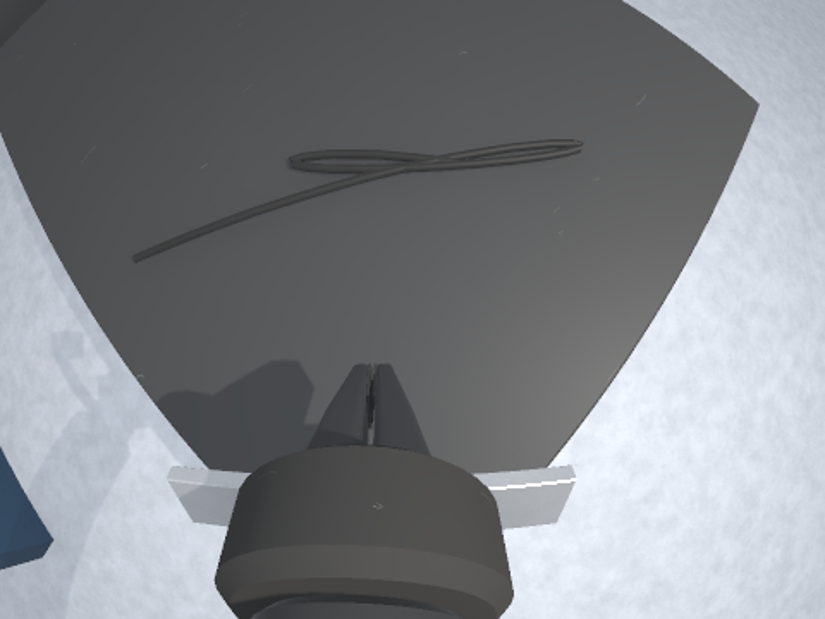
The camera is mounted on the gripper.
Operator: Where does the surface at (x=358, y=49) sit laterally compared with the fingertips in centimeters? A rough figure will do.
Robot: left 2
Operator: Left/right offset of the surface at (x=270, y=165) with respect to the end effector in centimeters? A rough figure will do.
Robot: left 7
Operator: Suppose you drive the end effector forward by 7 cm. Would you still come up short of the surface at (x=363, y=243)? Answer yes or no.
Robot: Yes
